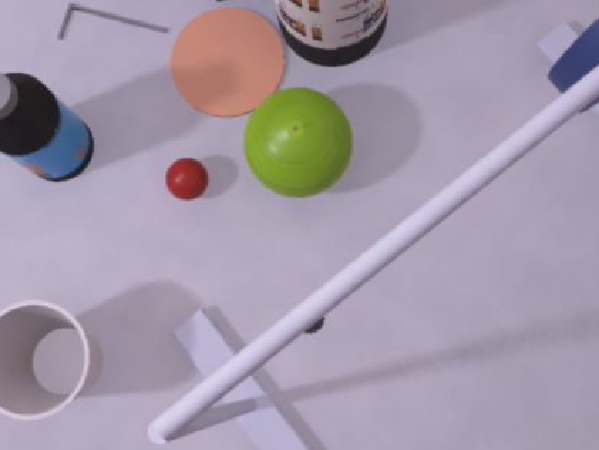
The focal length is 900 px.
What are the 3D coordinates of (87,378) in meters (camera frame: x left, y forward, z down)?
(0.146, 0.621, 0.105)

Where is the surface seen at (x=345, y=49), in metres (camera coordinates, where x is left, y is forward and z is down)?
(-0.035, 0.681, -0.134)

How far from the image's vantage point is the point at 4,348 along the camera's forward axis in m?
0.648

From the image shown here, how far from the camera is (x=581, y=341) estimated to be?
670 millimetres

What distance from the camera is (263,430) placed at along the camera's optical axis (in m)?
0.661

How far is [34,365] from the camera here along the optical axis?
0.687 m

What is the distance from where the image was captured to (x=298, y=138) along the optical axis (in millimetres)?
631

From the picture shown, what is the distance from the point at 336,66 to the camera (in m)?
0.716

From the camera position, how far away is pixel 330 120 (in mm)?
639

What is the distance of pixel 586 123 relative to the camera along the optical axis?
697 millimetres

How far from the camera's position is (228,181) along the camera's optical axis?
0.706 meters

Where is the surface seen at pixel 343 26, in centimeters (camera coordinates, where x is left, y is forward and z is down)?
(-3.1, 63.5, -14.1)
